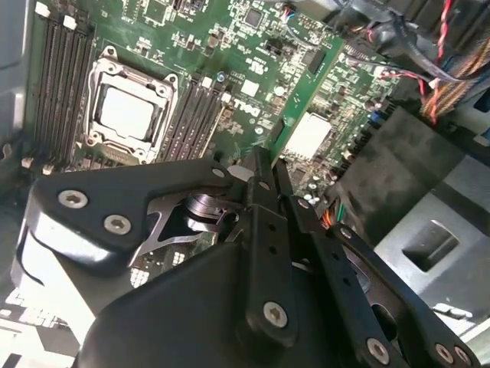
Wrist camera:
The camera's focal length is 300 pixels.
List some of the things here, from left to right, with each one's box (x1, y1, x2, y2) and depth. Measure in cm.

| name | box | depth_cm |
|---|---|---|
| green motherboard | [26, 0, 397, 196] | 26.8 |
| black memory slot | [34, 19, 91, 164] | 25.9 |
| black cable | [393, 13, 490, 82] | 18.7 |
| red wire | [430, 0, 452, 125] | 16.6 |

